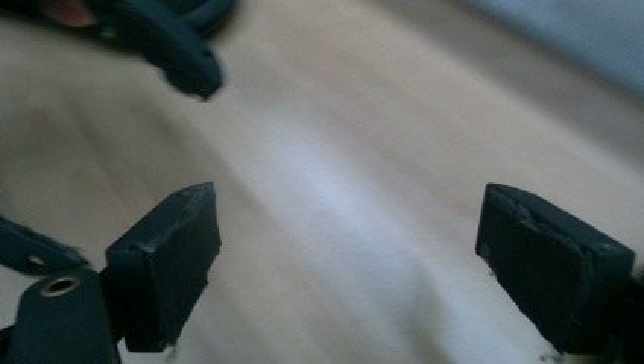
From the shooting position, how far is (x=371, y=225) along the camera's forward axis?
0.147m

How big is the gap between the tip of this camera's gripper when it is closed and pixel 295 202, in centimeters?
4.6

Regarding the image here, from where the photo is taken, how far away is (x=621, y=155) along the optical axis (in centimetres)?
15.7

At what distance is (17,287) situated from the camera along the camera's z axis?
0.464ft

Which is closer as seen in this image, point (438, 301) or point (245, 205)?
point (438, 301)

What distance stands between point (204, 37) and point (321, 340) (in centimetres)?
18.9

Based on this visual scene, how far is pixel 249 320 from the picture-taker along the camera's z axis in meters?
0.131

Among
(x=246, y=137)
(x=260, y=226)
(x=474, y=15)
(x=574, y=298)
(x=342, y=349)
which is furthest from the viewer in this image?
(x=474, y=15)

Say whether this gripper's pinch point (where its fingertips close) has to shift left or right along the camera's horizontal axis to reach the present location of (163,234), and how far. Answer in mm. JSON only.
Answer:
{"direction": "left", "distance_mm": 41}

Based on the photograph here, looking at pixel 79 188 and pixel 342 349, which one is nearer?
pixel 342 349

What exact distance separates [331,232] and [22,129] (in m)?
0.182

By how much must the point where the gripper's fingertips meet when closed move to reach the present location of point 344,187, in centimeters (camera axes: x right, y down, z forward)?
(0.2, -0.4, 4.4)

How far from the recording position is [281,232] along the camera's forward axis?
0.147 m

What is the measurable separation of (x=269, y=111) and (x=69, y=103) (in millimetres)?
118

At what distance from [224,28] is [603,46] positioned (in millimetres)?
226

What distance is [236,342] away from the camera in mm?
127

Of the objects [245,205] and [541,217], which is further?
[245,205]

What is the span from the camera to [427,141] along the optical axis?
165 millimetres

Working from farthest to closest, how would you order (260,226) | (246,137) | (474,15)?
(474,15) > (246,137) > (260,226)

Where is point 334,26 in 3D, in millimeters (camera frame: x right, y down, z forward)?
(9, -98, 208)

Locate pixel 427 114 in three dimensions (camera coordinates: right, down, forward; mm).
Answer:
(56, -35, 173)

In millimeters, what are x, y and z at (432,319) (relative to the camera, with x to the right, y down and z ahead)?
(43, 54, 128)

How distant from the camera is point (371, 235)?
0.144 m

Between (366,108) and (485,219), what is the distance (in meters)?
0.102

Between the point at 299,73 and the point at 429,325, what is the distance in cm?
14.5

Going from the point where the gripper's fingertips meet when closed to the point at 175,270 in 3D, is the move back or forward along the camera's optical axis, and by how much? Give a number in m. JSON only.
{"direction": "back", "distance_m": 0.043}

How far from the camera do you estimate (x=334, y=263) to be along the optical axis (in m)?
0.140
